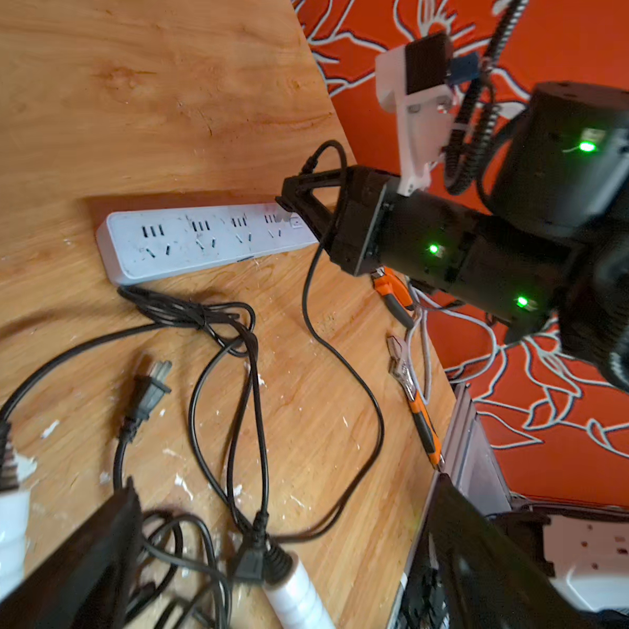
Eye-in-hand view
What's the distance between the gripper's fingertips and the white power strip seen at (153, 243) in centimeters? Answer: around 20.1 cm
